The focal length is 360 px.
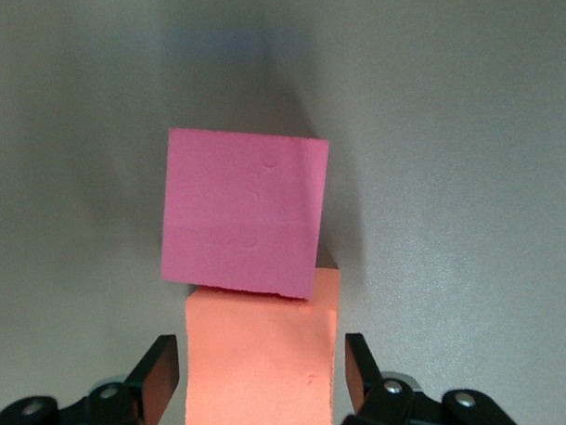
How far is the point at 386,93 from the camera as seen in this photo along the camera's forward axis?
18.0 centimetres

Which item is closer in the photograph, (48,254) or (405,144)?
(405,144)

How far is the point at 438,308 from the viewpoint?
0.187 meters

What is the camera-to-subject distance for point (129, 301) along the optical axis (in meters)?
0.208

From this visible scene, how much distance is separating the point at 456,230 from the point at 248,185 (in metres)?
0.115

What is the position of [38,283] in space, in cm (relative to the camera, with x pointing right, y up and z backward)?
(-14.7, -4.3, -21.4)

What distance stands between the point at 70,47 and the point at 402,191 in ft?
0.644

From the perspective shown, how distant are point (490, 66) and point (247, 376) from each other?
18.0 centimetres

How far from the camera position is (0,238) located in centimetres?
21.4

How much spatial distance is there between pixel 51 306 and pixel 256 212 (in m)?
0.165

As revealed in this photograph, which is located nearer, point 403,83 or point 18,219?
point 403,83

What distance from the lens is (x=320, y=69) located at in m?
0.182

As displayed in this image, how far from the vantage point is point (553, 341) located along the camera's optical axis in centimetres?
18.2

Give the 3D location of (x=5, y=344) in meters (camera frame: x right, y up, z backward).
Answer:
(-0.172, -0.082, -0.221)

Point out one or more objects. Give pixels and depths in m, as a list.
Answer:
- small matte orange cube (263, 361): 0.139 m

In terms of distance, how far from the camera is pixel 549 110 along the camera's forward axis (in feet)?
0.561

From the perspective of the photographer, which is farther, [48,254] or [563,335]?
[48,254]

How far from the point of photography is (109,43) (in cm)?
19.4
